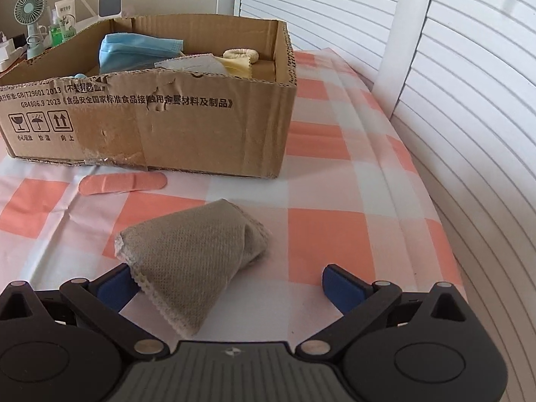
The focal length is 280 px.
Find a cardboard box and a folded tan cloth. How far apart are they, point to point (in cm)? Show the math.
Cardboard box: pixel (152, 129), depth ≈ 17.4 cm
Folded tan cloth: pixel (191, 262), depth ≈ 12.8 cm
Difference in the image plane ≈ 8.2 cm
Depth difference = 17.4 − 12.8 = 4.6 cm
Distance = √(difference in the image plane² + depth difference²) = √(8.2² + 4.6²) = 9.4 cm
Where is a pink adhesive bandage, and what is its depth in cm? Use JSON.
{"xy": [123, 182], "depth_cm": 19.3}
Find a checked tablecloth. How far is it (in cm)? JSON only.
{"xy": [329, 239], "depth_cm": 16.8}
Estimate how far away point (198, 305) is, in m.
0.12
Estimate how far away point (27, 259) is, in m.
0.14
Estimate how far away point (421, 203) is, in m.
0.19
